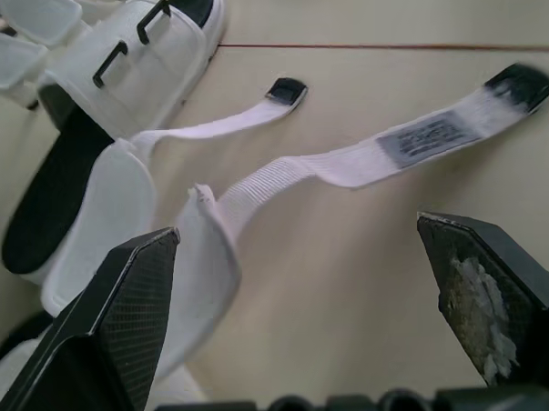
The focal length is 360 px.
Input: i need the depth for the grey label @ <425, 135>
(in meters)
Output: 0.16 meters.
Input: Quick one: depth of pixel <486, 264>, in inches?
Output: 3 inches or so.
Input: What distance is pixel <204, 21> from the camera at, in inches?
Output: Pixel <204, 21> sits about 10 inches away.
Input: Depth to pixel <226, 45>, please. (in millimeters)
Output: 288 millimeters from the camera.
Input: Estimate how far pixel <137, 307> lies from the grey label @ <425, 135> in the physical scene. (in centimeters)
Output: Roughly 14 centimeters.
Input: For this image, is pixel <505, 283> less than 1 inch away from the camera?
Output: No
